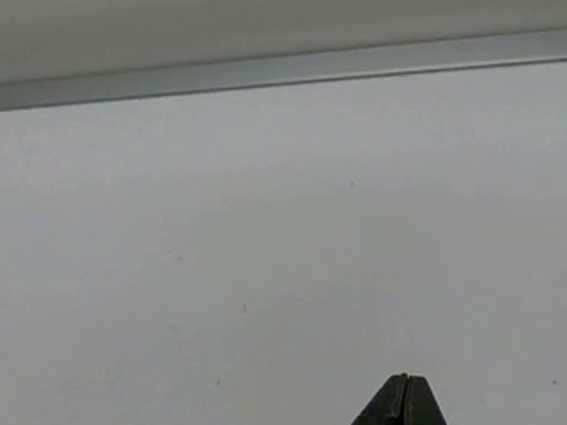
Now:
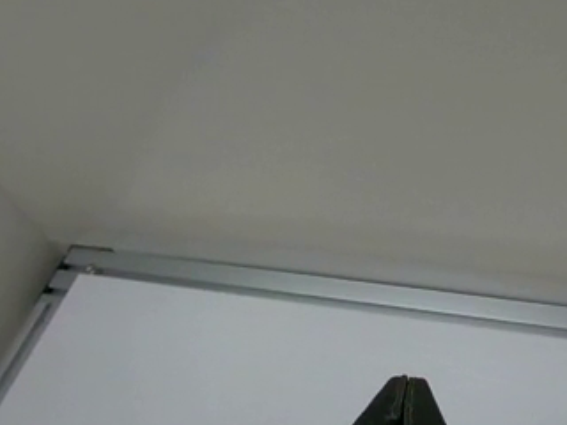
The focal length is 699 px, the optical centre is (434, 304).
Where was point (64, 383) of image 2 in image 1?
out of view
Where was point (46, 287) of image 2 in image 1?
out of view
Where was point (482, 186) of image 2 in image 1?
out of view
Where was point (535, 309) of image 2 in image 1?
[360, 48]
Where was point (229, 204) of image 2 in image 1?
out of view
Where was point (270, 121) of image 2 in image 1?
out of view
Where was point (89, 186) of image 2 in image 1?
out of view
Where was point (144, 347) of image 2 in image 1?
out of view
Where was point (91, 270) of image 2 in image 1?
out of view
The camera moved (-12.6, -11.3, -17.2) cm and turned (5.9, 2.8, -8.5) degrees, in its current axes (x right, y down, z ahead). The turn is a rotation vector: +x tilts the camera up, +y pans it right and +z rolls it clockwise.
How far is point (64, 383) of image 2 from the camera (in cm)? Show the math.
Match in image 1: out of view, so can't triangulate
Estimated depth ≈ 59.1 cm
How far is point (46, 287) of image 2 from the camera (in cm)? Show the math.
Match in image 1: out of view, so can't triangulate
Estimated depth ≈ 66.9 cm
